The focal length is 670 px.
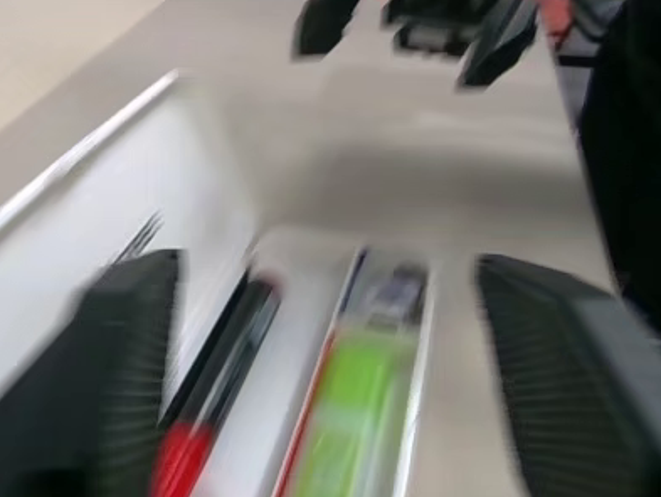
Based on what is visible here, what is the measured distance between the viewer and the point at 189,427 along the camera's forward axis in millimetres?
233

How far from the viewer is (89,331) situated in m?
0.074

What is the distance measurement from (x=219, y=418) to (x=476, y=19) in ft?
0.707

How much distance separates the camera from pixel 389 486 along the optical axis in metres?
0.231

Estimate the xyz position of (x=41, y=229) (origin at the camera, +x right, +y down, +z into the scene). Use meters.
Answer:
(-0.091, -0.006, 0.204)

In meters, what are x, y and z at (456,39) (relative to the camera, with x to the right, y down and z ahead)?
(0.060, -0.101, 0.322)

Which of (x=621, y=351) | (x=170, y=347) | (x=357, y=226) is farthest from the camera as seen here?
(x=357, y=226)

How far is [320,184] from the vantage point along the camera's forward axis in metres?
0.386

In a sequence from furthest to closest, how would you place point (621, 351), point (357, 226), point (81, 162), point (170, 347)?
1. point (357, 226)
2. point (81, 162)
3. point (170, 347)
4. point (621, 351)

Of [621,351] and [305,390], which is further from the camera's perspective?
[305,390]

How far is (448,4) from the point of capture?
314 millimetres

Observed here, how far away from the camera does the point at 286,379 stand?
0.270 metres

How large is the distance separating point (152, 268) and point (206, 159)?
223mm

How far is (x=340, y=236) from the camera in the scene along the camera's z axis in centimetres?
34.7

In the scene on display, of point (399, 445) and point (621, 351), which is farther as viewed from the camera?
point (399, 445)

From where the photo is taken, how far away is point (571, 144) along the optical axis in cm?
44.1

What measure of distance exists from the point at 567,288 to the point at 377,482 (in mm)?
169

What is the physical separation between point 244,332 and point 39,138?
25.1 centimetres

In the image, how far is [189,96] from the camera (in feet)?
0.976

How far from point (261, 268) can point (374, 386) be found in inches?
3.60

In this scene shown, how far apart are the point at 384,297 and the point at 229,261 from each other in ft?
0.245

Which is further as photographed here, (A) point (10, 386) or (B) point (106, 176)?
(B) point (106, 176)

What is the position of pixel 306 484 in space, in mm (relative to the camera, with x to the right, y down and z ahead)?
(-8, 79, 224)
